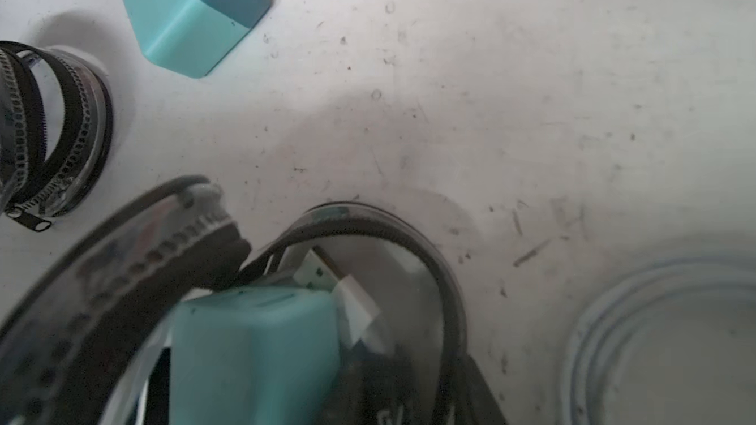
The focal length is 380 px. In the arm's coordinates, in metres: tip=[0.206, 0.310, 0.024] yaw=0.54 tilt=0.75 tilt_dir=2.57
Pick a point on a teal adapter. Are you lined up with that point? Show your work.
Teal adapter: pixel (249, 381)
Spot straight below the gripper: (431, 357)
Error right in the picture ≈ -0.024 m
Error up in the picture ≈ 0.004 m
Picture right, in the arm's axes = (cos(yaw), sin(yaw)) = (cos(0.54), sin(0.54)) = (0.858, 0.514)
Picture up, in the arm's axes = (-sin(yaw), cos(yaw)) = (-0.514, 0.858)
Move = error right × picture right + error up × picture up = -0.024 × (0.858, 0.514) + 0.004 × (-0.514, 0.858) = (-0.023, -0.009) m
Target = tip + move = (0.206, 0.310) + (-0.023, -0.009) = (0.183, 0.301) m
Length of the move = √((-0.023)² + (-0.009)²) = 0.025 m
Lined up (within 0.02 m)? 0.025 ≥ 0.02, so no
